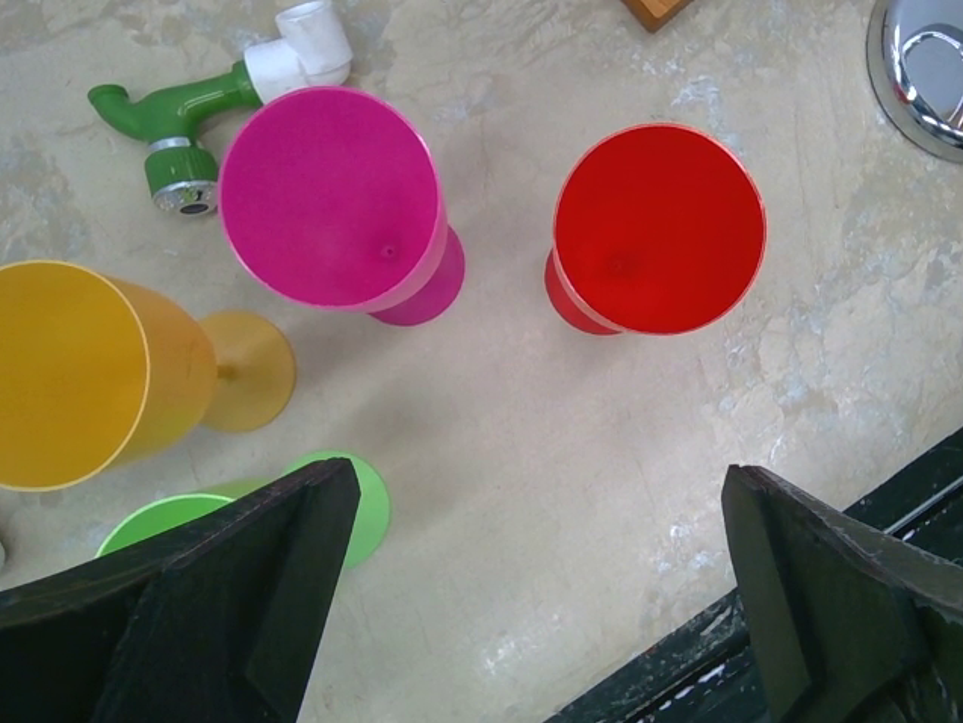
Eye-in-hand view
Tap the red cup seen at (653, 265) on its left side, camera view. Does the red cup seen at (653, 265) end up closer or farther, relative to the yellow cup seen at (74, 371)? farther
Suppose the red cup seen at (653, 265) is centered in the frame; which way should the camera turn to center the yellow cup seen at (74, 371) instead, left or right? left
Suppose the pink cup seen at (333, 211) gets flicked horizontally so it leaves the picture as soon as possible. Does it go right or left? left
